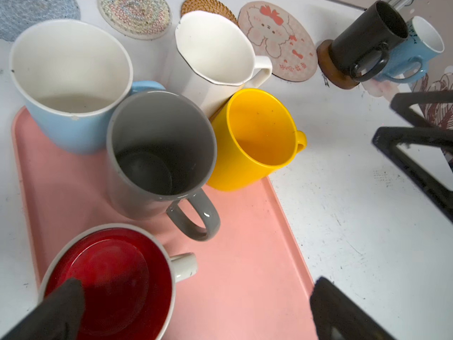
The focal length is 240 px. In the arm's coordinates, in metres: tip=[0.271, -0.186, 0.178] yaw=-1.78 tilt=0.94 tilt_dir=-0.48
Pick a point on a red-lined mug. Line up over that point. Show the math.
Red-lined mug: at (114, 276)
Going straight down, the gripper lands at: (134, 279)
Offset right in the picture ≈ -0.019 m
Offset up in the picture ≈ 0.002 m
Picture right, in the arm's axes = (cos(yaw), sin(yaw)) = (cos(-1.78), sin(-1.78)) = (-0.208, -0.978)
Picture up, in the arm's axes = (-sin(yaw), cos(yaw)) = (0.978, -0.208)
Move = offset right × picture right + offset up × picture up = -0.019 × (-0.208, -0.978) + 0.002 × (0.978, -0.208) = (0.006, 0.018) m
Target = tip + move = (0.271, -0.186) + (0.006, 0.018) = (0.277, -0.168) m
Distance to move = √(0.006² + 0.018²) = 0.019 m
Already lined up (within 0.02 m)? 0.019 < 0.02, so yes
